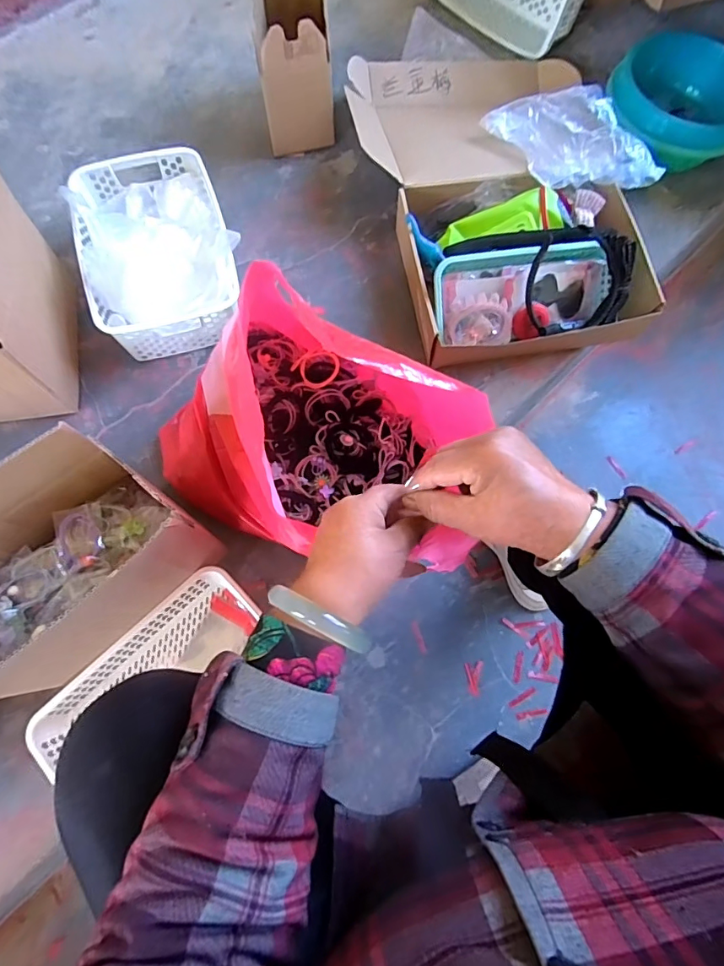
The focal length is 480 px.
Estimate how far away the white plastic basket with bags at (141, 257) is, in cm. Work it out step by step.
Endpoints: (137, 153), (181, 354)
Actual size ≈ 29.7 cm
Apparent size = sqrt((181 - 137)^2 + (354 - 153)^2) = 206 px
Depth = focal length * actual size / apparent size = 480 * 29.7 / 206 = 69.2 cm
